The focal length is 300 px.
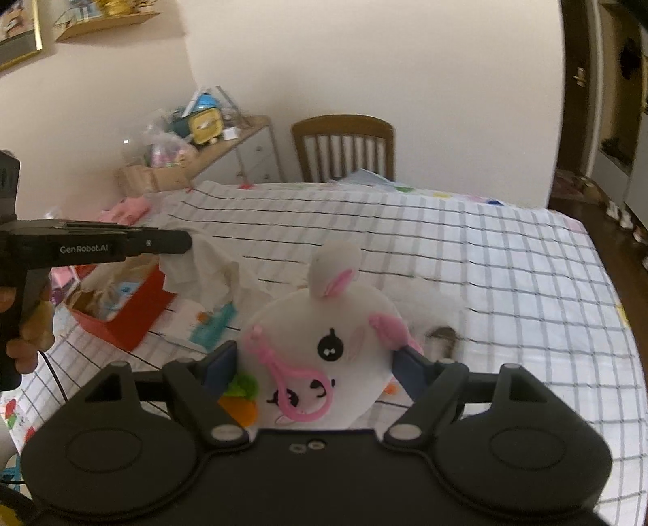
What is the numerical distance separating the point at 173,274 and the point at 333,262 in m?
0.17

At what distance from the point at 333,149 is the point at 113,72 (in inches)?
38.20

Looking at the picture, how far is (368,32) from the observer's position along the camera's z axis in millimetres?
853

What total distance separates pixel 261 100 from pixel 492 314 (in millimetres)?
1264

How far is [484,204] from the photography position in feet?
1.68

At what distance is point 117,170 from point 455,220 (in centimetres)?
107.5

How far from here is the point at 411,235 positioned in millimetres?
471

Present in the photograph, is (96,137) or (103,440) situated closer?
(103,440)

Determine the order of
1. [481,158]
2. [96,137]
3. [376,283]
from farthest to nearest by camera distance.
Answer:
[481,158] → [96,137] → [376,283]

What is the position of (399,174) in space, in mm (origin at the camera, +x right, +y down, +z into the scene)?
(360, -443, 1235)

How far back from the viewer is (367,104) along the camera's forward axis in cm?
106.6

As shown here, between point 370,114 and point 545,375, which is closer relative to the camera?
point 545,375

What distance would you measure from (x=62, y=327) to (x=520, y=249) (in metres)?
0.84

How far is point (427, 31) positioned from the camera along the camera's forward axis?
782mm

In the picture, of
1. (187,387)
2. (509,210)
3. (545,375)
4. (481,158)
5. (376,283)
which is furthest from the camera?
(481,158)

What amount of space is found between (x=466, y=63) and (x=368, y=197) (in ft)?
2.70

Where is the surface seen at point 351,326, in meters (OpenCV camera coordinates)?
(0.014, 0.020, 0.120)

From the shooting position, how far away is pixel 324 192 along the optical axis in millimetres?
622

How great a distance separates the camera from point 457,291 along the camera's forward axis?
1.213ft

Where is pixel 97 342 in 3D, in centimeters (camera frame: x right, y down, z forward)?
(-36.2, 11.0, 39.4)

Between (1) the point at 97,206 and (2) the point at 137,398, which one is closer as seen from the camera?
(2) the point at 137,398

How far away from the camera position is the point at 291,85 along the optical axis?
108.6 centimetres

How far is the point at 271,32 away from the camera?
3.055ft
